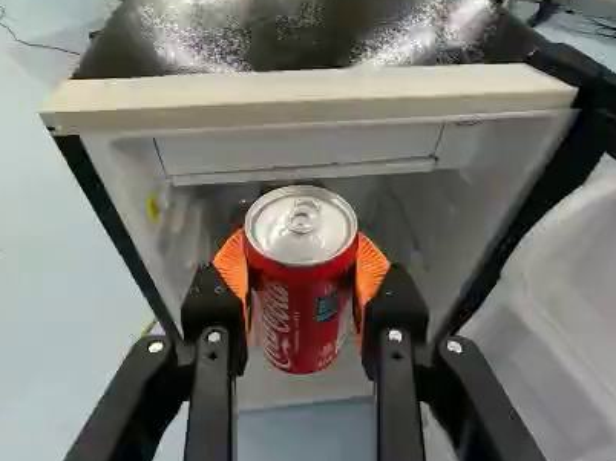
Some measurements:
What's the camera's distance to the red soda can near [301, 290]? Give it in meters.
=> 0.146 m
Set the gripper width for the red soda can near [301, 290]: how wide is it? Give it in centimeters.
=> 3.9 cm
